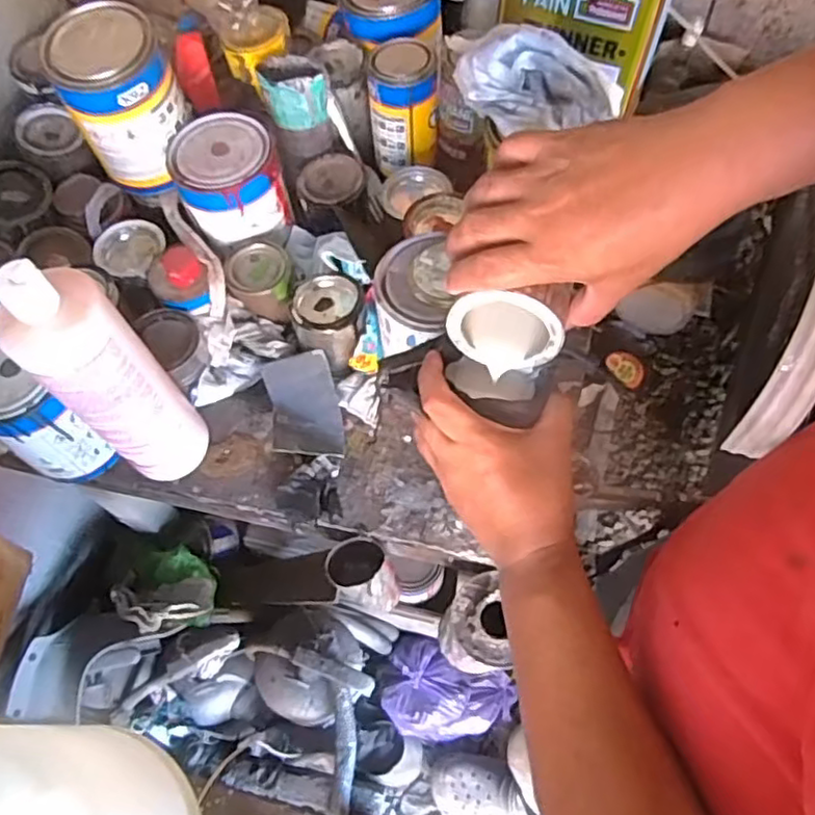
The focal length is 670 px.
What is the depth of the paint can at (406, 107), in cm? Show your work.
Opposite edges: (400, 38), (400, 169)
Physical size ≈ 14.1 cm
Apparent size = 169 - 38 = 131 px
Distance = focal length · physical size / apparent size = 670 · 14.1 / 131 = 72.1 cm
